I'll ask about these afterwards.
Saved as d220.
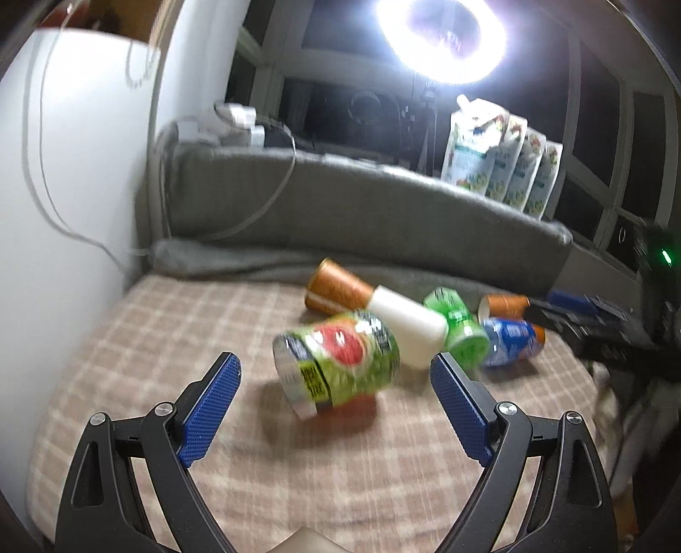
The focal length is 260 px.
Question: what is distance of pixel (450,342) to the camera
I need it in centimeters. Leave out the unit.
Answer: 28.3

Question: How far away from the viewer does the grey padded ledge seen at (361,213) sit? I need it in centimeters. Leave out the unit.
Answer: 39.5

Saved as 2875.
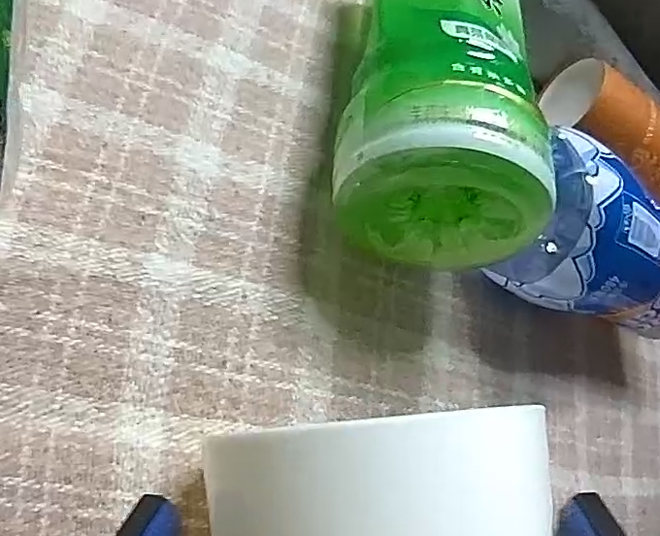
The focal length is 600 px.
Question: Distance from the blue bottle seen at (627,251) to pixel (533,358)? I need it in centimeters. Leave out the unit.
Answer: 6.6

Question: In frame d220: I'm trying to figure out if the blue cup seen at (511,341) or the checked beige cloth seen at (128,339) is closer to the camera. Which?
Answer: checked beige cloth

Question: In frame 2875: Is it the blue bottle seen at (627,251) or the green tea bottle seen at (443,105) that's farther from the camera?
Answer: blue bottle

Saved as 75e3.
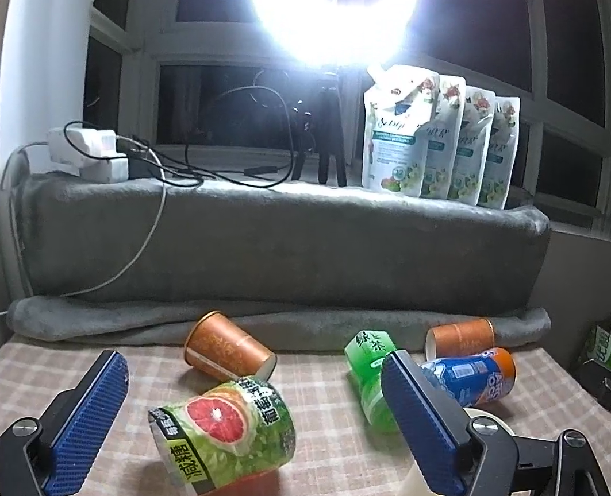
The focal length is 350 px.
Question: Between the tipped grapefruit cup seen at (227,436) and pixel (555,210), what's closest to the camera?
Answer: tipped grapefruit cup seen at (227,436)

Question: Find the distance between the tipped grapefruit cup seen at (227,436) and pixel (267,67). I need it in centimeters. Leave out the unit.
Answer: 112.7

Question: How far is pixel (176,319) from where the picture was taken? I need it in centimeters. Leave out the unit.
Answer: 41.5

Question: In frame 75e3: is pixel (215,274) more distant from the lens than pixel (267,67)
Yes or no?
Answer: no

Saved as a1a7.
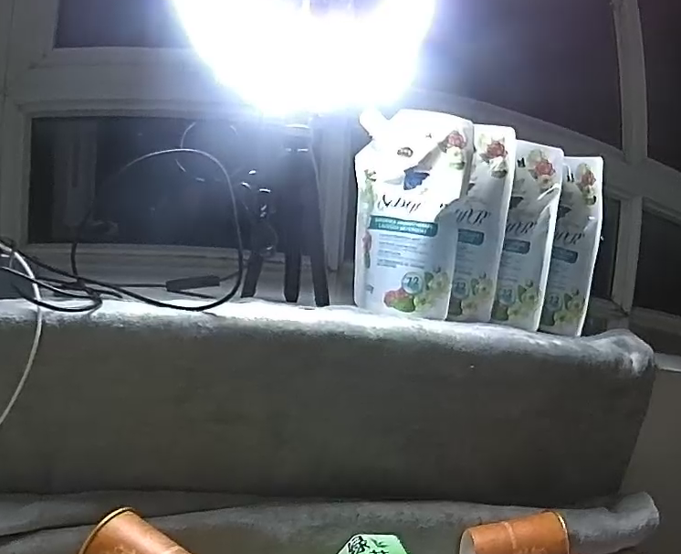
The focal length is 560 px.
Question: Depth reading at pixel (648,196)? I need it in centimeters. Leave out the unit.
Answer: 147.6

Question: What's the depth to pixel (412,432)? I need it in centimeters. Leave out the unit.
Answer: 47.2

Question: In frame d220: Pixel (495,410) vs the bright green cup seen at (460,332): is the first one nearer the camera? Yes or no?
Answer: yes

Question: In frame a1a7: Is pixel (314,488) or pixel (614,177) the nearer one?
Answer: pixel (314,488)

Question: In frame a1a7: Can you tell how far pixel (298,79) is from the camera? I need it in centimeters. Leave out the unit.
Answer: 52.8

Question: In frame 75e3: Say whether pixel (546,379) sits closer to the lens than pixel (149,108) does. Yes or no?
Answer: yes

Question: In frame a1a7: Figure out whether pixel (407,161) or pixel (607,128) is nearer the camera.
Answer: pixel (407,161)

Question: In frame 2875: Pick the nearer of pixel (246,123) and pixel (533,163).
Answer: pixel (533,163)

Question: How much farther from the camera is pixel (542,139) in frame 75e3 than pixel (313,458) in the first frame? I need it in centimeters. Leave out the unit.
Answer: 106.9

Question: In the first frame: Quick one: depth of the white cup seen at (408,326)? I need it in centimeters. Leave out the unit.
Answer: 27.5

